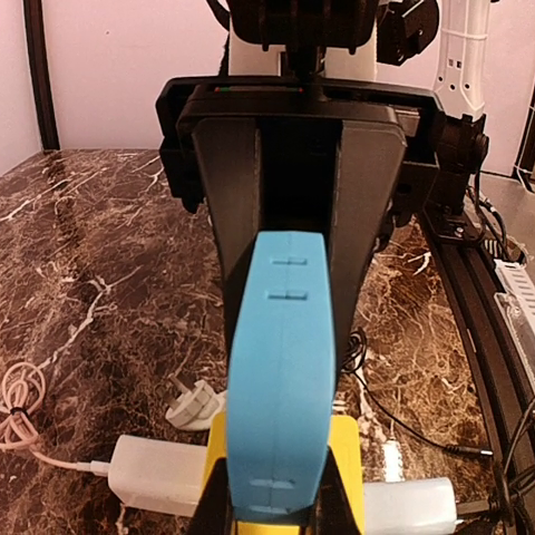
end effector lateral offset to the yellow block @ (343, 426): 1.5 in to the right
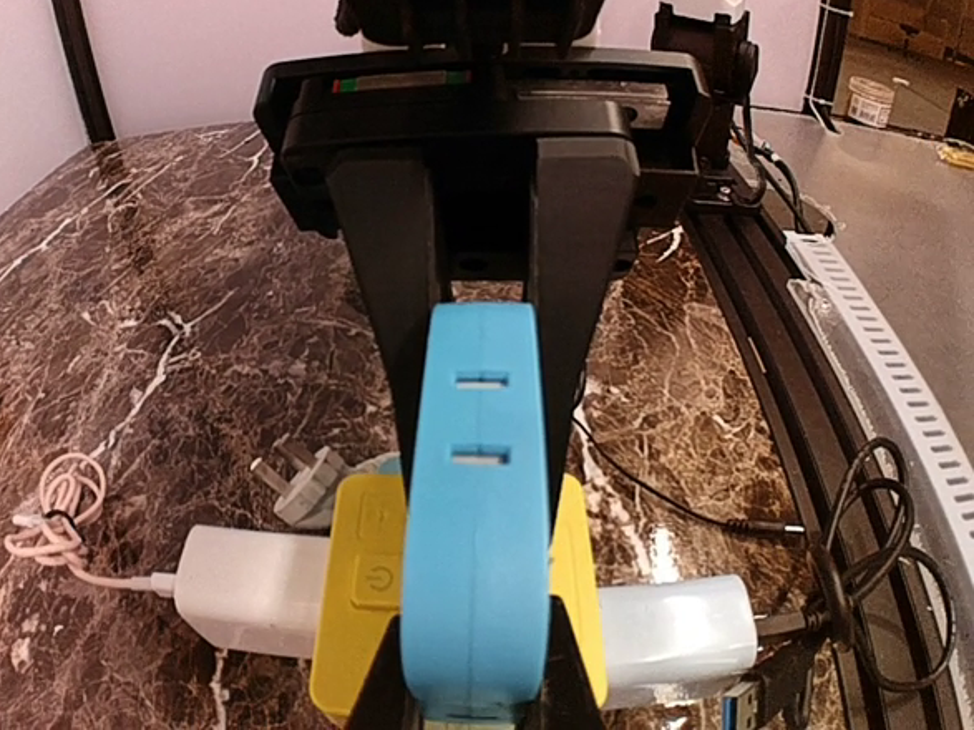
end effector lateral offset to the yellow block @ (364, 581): 0.6 in to the left
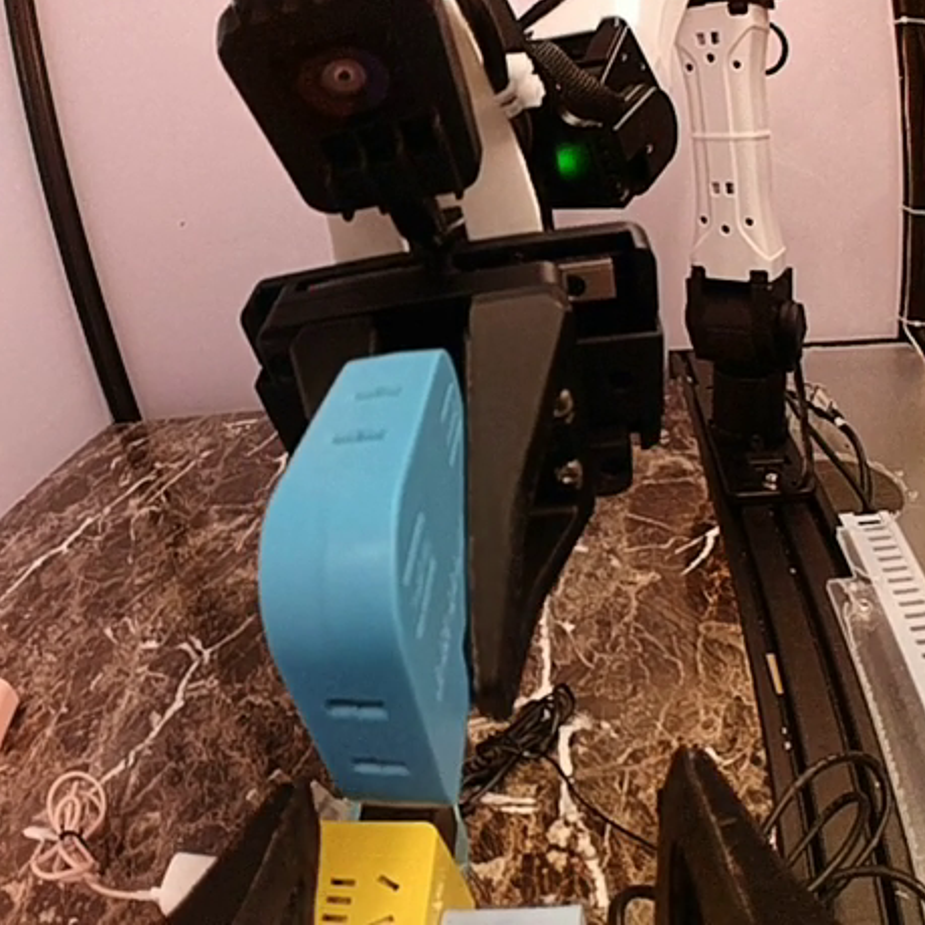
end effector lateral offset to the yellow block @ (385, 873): 0.7 in to the left
